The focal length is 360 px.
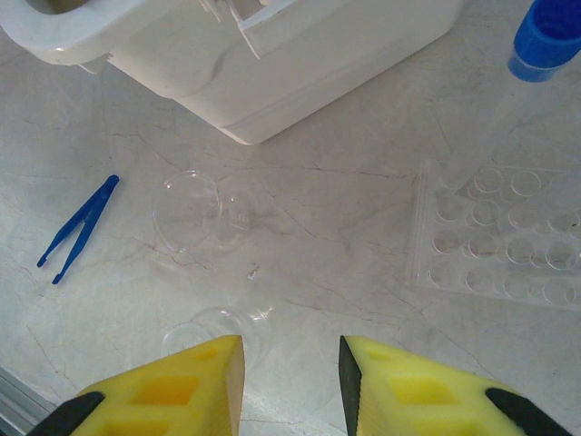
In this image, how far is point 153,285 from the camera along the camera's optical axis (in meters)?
0.285

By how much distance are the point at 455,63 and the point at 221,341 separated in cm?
25.5

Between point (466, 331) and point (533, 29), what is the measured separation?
18.7 centimetres

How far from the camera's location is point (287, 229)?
0.263 metres

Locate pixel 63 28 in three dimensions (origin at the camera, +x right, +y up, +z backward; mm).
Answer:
(-72, 62, -114)

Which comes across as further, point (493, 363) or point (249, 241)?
point (249, 241)

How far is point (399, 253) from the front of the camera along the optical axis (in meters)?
0.239

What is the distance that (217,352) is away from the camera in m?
0.079

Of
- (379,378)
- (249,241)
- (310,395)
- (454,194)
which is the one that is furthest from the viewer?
(249,241)

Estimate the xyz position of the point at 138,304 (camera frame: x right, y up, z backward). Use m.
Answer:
(-0.119, -0.069, -0.286)

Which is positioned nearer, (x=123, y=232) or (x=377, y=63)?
(x=377, y=63)

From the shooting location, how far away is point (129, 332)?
284 millimetres

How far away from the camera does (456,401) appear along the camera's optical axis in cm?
6.1

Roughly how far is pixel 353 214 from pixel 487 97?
0.120 metres

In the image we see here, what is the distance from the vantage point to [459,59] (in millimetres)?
250

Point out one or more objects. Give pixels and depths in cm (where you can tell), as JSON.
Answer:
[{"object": "tiny clear beaker", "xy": [189, 218]}, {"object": "blue-capped tube", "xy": [547, 36], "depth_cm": 8.4}]

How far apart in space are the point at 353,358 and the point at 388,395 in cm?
1.4

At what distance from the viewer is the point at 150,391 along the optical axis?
2.71 inches
